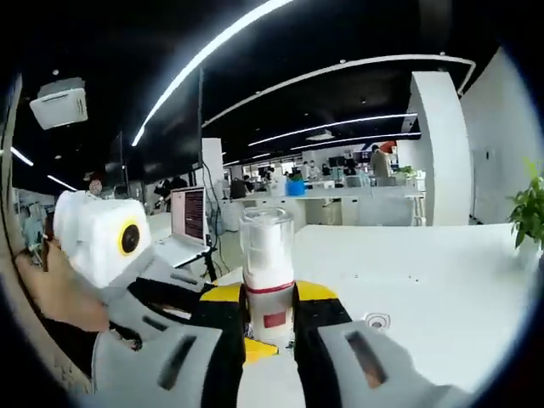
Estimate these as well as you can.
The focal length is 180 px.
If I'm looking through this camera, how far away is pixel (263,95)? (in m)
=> 2.972 m
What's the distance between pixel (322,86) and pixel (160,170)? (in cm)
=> 310.6 cm
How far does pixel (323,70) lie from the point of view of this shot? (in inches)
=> 80.6 in
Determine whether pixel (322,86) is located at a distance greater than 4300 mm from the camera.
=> No
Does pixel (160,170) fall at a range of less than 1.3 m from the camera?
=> Yes
